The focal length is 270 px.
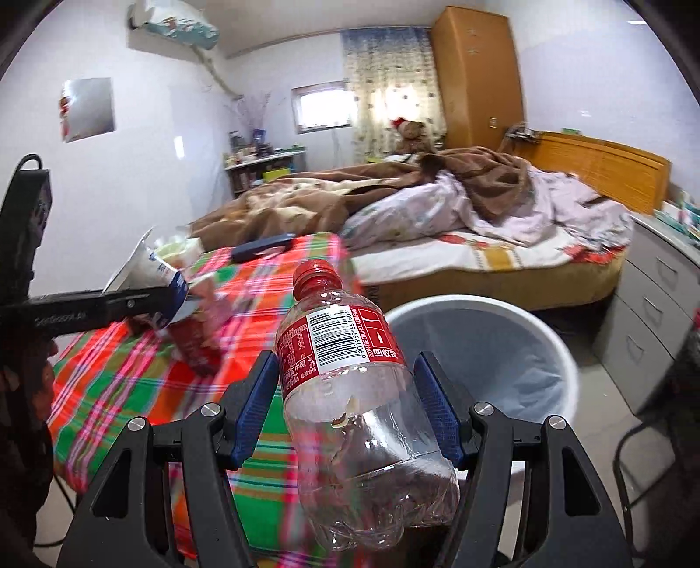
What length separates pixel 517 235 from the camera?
2.421ft

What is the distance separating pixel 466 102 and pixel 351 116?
1234 mm

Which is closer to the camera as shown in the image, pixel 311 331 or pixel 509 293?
pixel 311 331

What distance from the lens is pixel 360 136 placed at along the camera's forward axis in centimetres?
240.2

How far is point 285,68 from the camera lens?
2.082 m

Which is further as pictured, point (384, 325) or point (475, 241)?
point (475, 241)

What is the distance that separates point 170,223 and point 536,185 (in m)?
2.159

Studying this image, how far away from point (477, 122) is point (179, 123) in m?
2.320

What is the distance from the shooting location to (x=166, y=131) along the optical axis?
1.394 m

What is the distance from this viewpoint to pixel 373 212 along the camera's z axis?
75.7 centimetres

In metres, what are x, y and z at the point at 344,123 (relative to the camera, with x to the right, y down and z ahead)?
(0.019, -1.739, 2.436)

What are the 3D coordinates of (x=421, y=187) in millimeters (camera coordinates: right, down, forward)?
(257, -336, 815)

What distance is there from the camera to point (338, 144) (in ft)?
8.279

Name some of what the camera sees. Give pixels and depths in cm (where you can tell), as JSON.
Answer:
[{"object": "white trash bin", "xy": [494, 349], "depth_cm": 31.0}, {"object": "clear plastic bottle", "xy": [350, 393]}, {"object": "bed", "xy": [481, 227], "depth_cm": 81.5}]

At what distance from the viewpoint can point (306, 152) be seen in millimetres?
2577

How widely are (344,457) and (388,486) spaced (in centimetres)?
1.9

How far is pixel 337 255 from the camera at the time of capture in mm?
516

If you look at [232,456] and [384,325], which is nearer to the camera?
[232,456]
